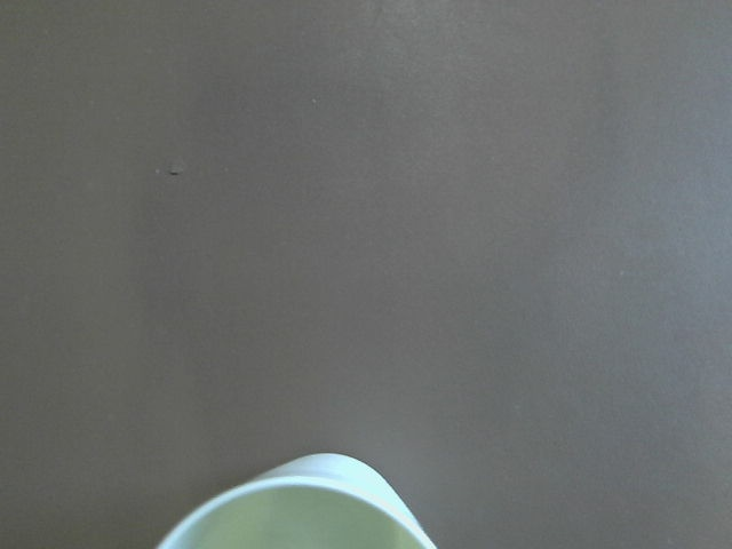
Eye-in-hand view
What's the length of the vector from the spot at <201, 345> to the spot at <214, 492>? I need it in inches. It comes to 2.1 inches.
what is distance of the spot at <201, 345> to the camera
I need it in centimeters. The spot at <201, 345> sits about 20.2 centimeters away.
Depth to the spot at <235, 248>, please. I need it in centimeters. Depth: 20.8 centimeters.
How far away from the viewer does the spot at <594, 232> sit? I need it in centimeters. Roughly 20.8 centimeters from the viewpoint.
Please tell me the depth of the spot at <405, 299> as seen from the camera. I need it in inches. I'd say 8.1 inches.
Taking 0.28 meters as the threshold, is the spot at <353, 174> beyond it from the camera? No
